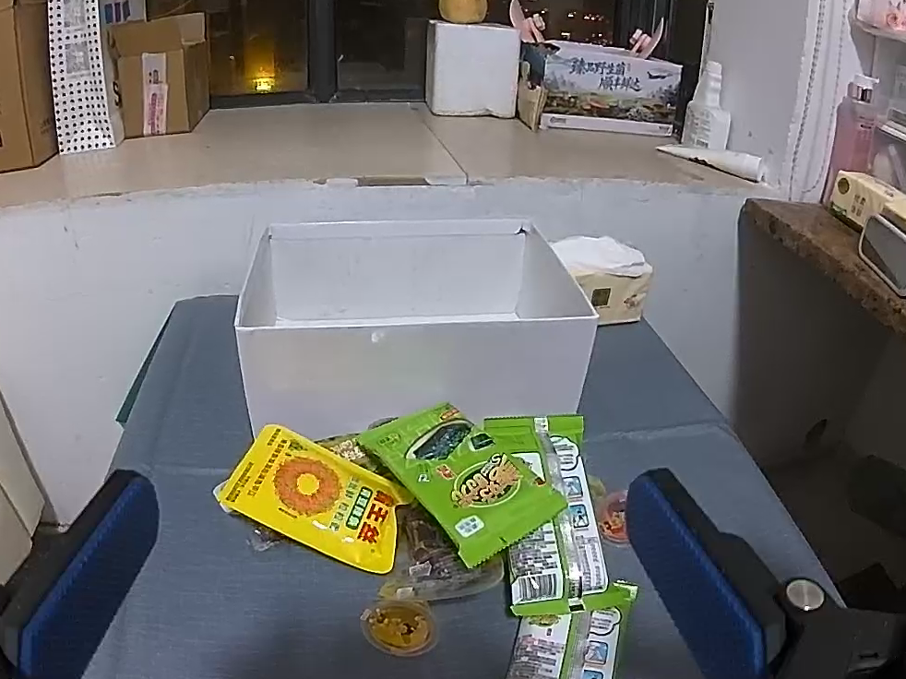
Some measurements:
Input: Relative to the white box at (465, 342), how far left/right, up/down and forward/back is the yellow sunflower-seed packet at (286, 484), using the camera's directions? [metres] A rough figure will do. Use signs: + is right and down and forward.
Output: -0.13, +0.10, -0.05
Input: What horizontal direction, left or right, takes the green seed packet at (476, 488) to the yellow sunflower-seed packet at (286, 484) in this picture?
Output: left
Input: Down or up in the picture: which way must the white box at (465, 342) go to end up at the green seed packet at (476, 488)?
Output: down
